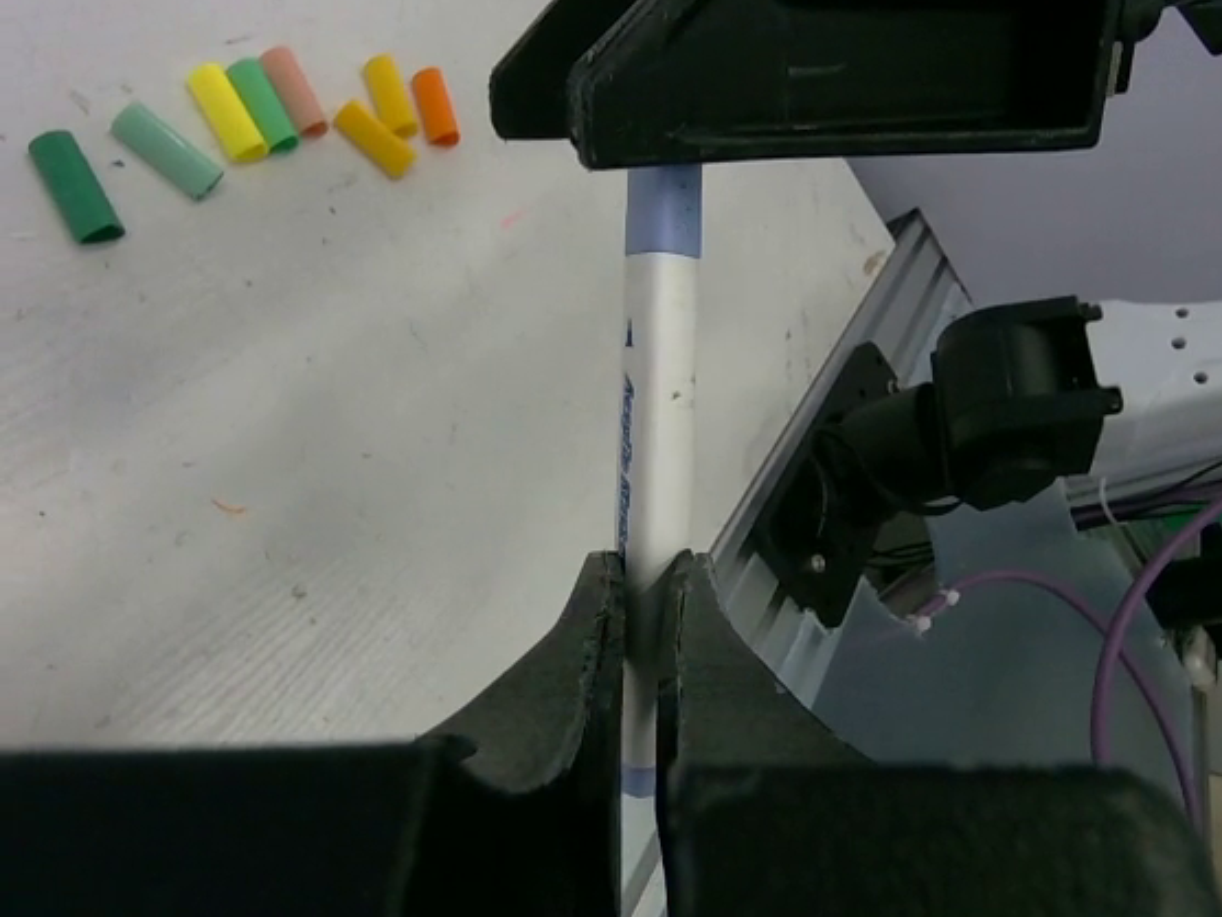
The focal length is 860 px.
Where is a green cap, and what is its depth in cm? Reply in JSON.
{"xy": [71, 180], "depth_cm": 23.9}
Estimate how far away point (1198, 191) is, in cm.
61.5
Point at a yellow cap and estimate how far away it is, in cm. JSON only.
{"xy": [211, 88], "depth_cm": 27.9}
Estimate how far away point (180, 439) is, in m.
0.247
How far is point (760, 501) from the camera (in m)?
0.437
